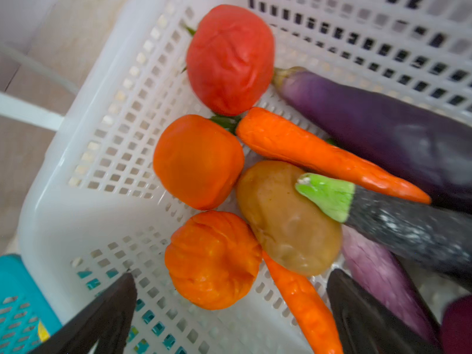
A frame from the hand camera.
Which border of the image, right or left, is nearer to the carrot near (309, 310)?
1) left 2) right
2)
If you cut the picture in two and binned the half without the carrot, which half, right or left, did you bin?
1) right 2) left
2)
